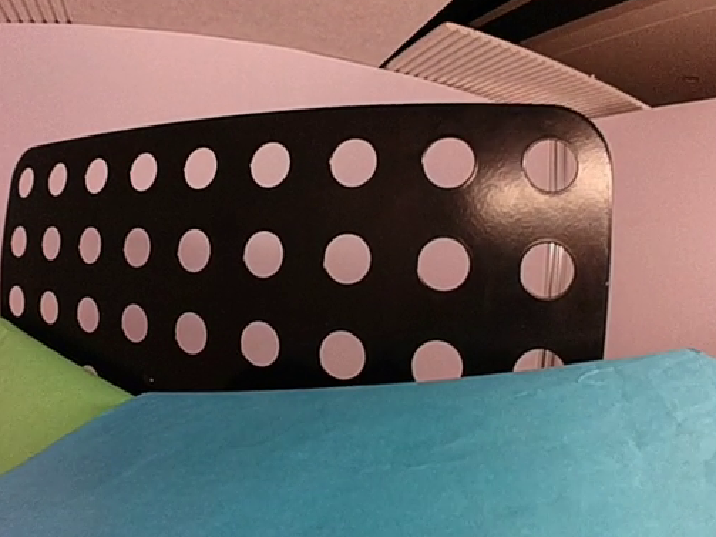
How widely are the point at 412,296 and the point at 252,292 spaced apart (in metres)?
0.08

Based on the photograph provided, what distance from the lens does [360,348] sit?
210 mm

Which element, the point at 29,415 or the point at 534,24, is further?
the point at 534,24

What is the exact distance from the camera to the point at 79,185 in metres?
0.27

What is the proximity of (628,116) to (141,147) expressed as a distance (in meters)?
0.89

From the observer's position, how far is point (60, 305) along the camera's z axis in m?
0.28

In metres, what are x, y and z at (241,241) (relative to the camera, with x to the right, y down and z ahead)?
(-0.057, -0.013, 0.232)

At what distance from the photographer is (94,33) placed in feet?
1.89

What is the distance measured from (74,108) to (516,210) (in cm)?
64.2

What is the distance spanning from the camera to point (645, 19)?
2.04 metres

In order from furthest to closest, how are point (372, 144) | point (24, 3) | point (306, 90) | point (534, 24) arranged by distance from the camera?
point (534, 24), point (306, 90), point (24, 3), point (372, 144)

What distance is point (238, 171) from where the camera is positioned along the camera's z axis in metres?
0.23

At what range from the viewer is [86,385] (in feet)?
0.78

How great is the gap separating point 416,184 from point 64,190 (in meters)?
0.23

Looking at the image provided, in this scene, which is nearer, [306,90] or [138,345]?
[138,345]

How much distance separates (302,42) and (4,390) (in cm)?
61.6

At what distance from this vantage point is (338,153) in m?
0.21

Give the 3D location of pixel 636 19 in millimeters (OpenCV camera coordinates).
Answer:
(1467, -1341, 2053)

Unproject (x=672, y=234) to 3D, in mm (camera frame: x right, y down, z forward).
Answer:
(551, -61, 727)

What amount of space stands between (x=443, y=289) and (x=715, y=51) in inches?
123.34

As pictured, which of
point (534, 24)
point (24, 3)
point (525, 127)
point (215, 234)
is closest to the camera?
point (525, 127)

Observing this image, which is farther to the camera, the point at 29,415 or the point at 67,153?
the point at 67,153

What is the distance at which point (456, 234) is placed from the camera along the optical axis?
19.6 cm
